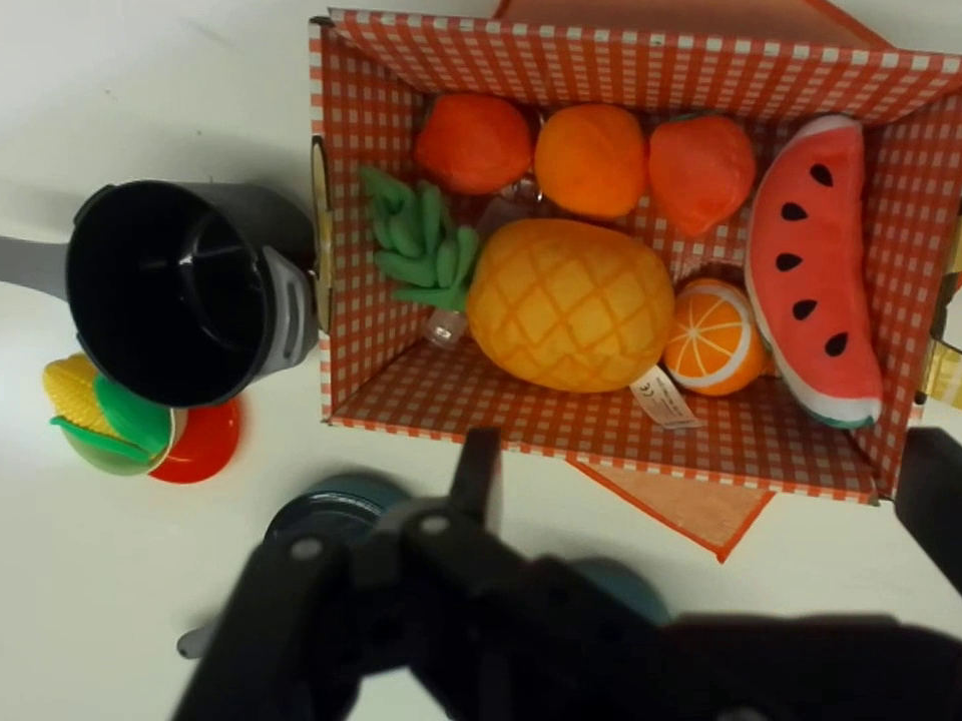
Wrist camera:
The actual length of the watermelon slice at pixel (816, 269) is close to 13.1 cm.
